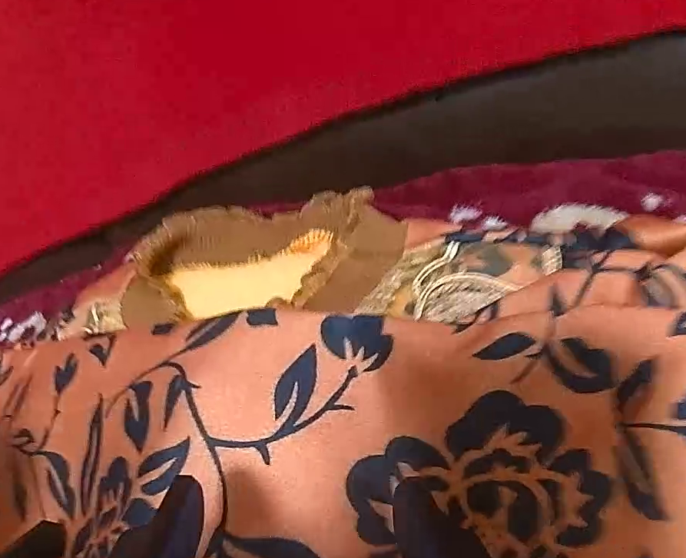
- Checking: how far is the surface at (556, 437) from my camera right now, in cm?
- 11.6 centimetres
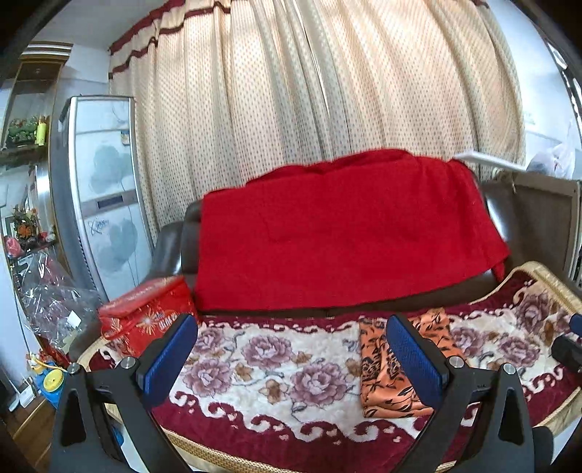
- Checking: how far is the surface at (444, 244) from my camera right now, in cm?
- 66.9 centimetres
